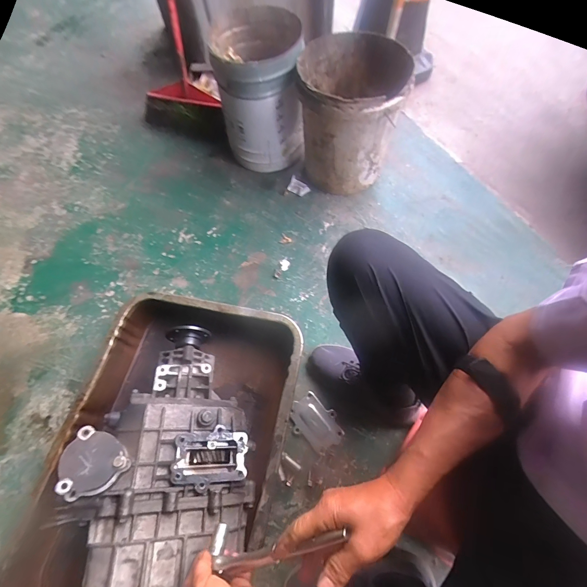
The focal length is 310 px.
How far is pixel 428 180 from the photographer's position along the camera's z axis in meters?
1.038

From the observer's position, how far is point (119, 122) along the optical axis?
1157 millimetres

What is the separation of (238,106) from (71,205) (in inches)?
24.91

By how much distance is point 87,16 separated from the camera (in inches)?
56.01

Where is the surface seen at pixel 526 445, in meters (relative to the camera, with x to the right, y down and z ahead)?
(0.269, 0.175, 0.361)

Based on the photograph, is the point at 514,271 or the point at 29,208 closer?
the point at 514,271

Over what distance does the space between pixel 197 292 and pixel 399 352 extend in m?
0.605

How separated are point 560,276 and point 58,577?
4.406ft

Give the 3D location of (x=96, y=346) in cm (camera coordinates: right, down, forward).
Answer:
(-50.8, 13.6, 80.4)

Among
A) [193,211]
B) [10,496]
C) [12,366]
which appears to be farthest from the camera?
[193,211]

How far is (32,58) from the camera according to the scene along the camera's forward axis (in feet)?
4.491

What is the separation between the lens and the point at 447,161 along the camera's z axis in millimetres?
1097

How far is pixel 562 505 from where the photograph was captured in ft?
0.992

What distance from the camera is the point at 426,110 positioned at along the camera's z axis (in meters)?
1.370

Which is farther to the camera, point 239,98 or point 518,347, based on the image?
point 239,98

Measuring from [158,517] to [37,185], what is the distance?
3.587ft

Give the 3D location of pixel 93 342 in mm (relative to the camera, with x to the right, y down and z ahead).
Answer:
(-518, 127, 807)

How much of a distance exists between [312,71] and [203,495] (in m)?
1.049

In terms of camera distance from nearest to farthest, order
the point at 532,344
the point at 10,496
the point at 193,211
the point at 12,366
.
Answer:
the point at 532,344 < the point at 10,496 < the point at 12,366 < the point at 193,211

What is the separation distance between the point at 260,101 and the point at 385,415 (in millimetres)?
821

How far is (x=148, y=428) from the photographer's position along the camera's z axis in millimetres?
543

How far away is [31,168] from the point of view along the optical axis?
1.066 metres

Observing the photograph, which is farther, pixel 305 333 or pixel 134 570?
pixel 305 333
